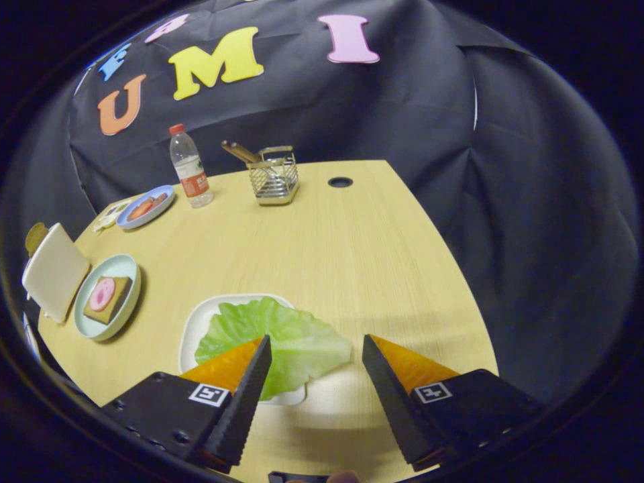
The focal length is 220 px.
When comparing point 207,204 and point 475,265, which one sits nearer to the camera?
point 207,204

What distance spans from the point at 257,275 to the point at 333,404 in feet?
0.67

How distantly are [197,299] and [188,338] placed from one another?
69 mm

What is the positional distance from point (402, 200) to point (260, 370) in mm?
404

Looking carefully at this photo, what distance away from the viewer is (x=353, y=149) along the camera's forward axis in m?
0.68

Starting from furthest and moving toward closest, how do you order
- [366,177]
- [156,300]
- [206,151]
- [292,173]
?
[206,151], [366,177], [292,173], [156,300]

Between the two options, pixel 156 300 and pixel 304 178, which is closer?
pixel 156 300

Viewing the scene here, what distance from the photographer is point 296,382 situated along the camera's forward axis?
0.15 metres

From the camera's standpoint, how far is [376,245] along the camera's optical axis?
310 millimetres

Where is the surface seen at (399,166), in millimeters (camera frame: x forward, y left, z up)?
(713, -285, 319)

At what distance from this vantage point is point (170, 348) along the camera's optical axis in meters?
0.18

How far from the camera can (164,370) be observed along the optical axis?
5.96 inches

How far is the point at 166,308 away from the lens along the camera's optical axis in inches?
8.94

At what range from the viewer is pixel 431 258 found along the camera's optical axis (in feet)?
0.92

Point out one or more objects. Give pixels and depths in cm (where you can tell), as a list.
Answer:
- water bottle (190,168)
- toaster (56,272)
- blue dish (145,206): 44.3 cm
- pale plate (114,268)
- wooden table (346,241): 32.0 cm
- lettuce leaf (284,336): 18.9 cm

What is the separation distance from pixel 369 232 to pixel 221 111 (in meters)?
0.68

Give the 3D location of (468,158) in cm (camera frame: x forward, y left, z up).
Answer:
(59.6, -53.8, 35.2)

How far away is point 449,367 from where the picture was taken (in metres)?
0.15
